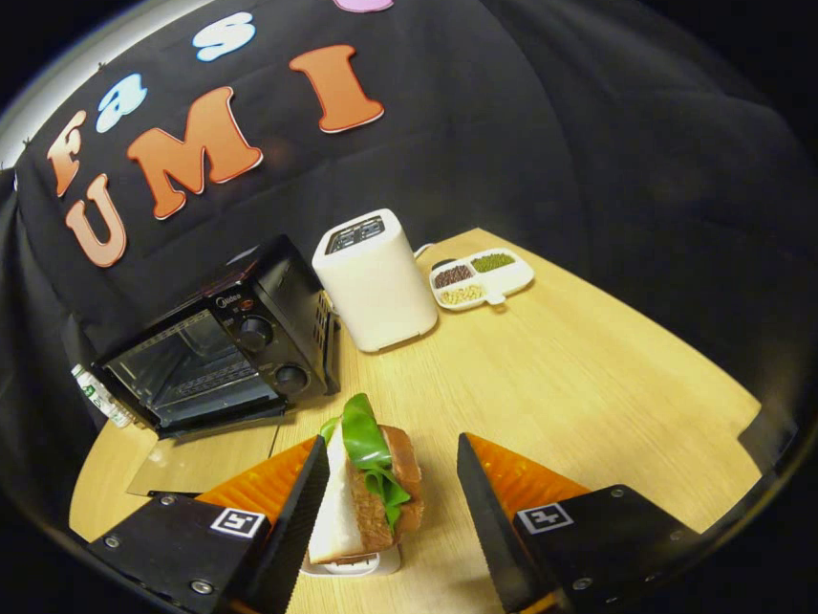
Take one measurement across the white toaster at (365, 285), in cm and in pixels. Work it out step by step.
Physical size ≈ 10.7 cm
Edge pixels: (332, 301), (415, 263)
Size in the image = √((415 − 332)² + (301 − 263)²) = 91 px
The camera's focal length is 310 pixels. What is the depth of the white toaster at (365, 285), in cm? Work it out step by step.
Depth = focal length × physical size ÷ size in the image = 310 × 10.7 ÷ 91 = 36.5 cm
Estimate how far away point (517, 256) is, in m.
0.43
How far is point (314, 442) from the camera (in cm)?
13.5
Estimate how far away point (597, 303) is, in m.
0.32
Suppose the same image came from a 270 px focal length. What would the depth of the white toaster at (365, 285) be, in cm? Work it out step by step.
Depth = focal length × physical size ÷ size in the image = 270 × 10.7 ÷ 91 = 31.7 cm
